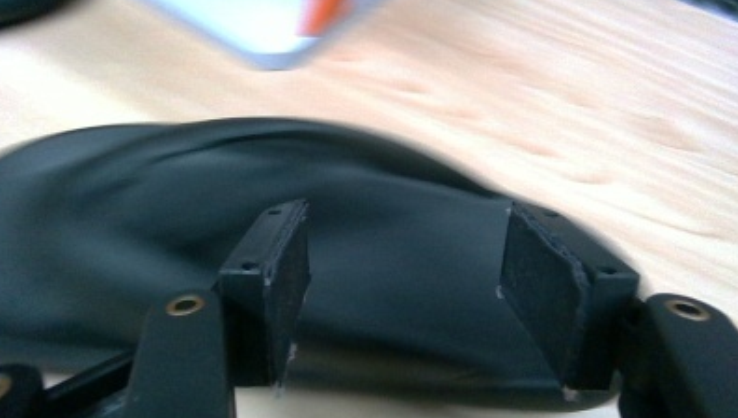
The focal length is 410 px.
[request] The spot at <545, 30> is how far from the camera (inches)? Reply in plain English.
[reply] The distance from the camera to the spot at <545, 30> is 12.1in.
[request] Hey, which is nearer the camera, the spot at <138, 66> or the spot at <334, 293>? Reply in plain English.
[reply] Of the spot at <138, 66> and the spot at <334, 293>, the one in front from the camera's view is the spot at <334, 293>.
[request] Estimate the distance that separates the spot at <224, 25> and the spot at <138, 66>. Report lengths in inches. Reply in plain English.
[reply] The straight-line distance between the spot at <224, 25> and the spot at <138, 66> is 2.2in.
[request] Can you tell me which is farther away, the spot at <224, 25> or the spot at <464, 383>? Reply in plain English.
[reply] Looking at the spot at <224, 25> and the spot at <464, 383>, the one further back is the spot at <224, 25>.
[request] What's the distance from my viewpoint to the spot at <558, 409> (inches)? Reply in plain English.
[reply] The distance between the camera and the spot at <558, 409> comes out to 6.3in.
